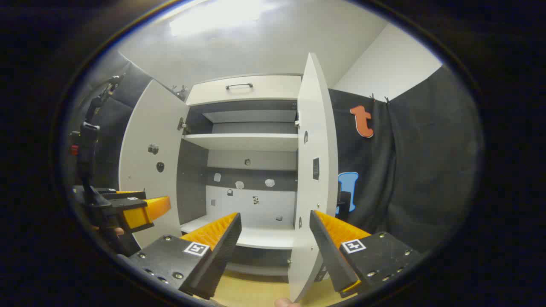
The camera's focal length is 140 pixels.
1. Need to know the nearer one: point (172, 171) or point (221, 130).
point (172, 171)
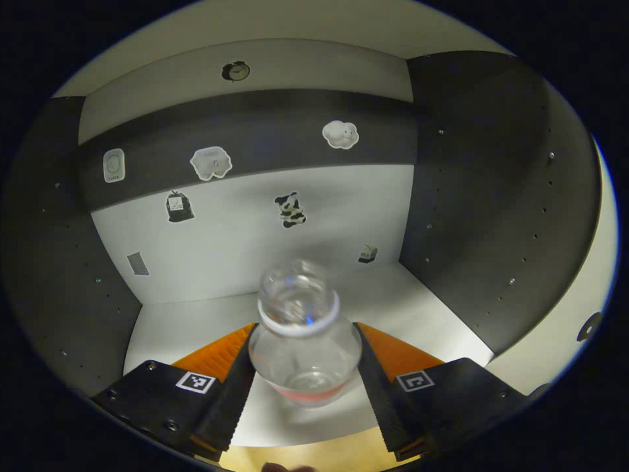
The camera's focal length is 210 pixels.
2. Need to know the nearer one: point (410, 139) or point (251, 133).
point (251, 133)
